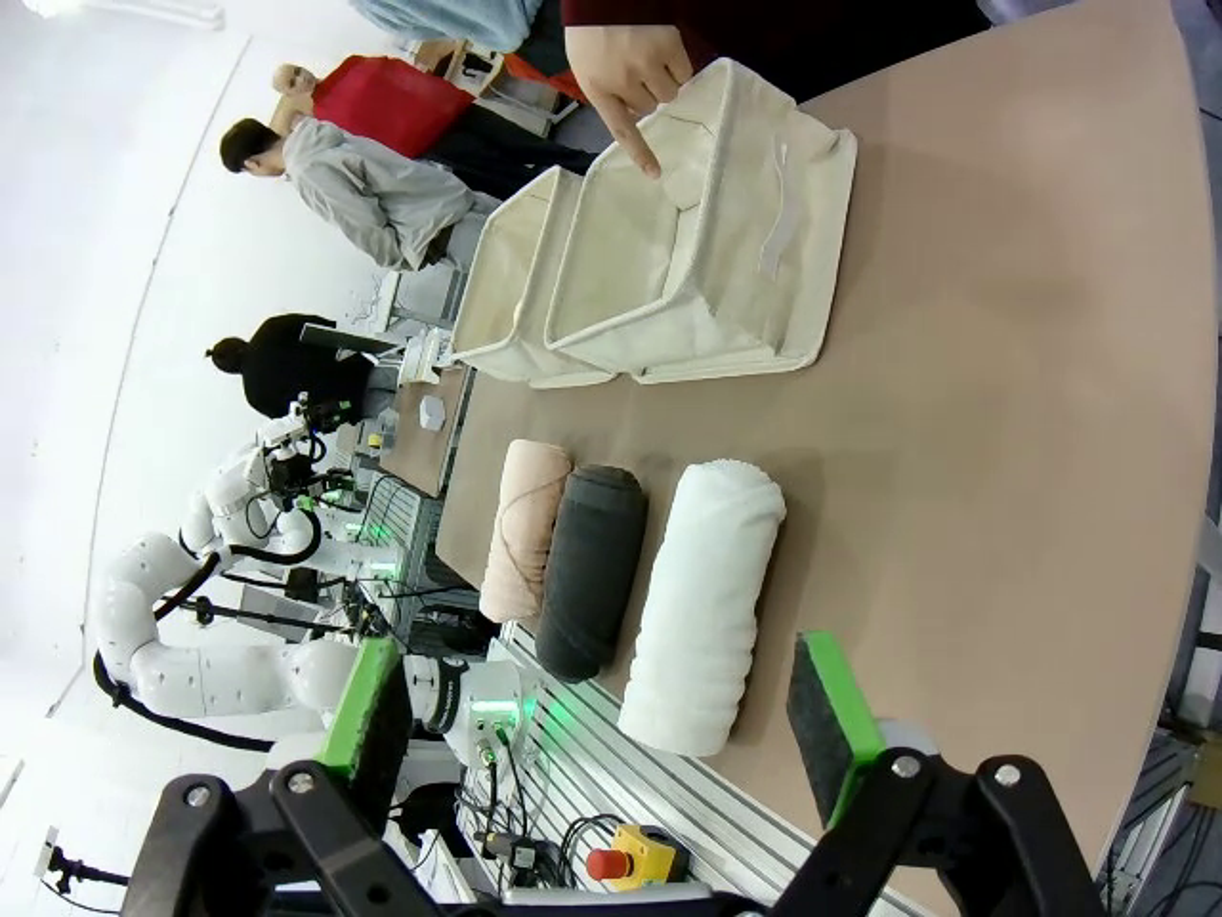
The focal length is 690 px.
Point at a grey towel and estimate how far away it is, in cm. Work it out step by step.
Location: (589, 568)
Endpoints: (569, 683), (612, 467)
Span in pixels = sqrt((612 - 569)^2 + (683 - 467)^2) = 220 px
True span: about 21.1 cm
Depth = focal length * true span / span in pixels = 690 * 21.1 / 220 = 66.2 cm
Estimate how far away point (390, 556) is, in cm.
215.7
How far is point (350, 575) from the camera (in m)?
2.077
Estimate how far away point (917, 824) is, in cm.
8.5
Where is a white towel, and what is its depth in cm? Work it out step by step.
Location: (701, 600)
Endpoints: (670, 753), (737, 461)
Span in pixels = sqrt((737 - 670)^2 + (753 - 461)^2) = 300 px
True span: about 21.4 cm
Depth = focal length * true span / span in pixels = 690 * 21.4 / 300 = 49.2 cm
